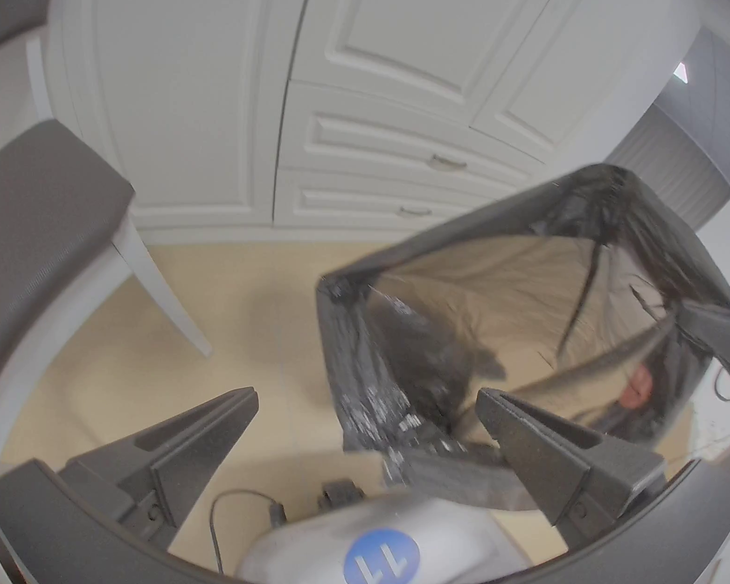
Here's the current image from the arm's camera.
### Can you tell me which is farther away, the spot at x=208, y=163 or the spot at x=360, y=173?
spot at x=360, y=173

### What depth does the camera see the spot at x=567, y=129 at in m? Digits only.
0.475

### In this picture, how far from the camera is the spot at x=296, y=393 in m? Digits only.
0.503

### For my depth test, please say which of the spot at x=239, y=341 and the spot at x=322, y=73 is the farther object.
spot at x=239, y=341

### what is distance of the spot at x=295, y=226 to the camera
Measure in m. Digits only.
0.635

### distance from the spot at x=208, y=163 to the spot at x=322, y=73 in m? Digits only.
0.279

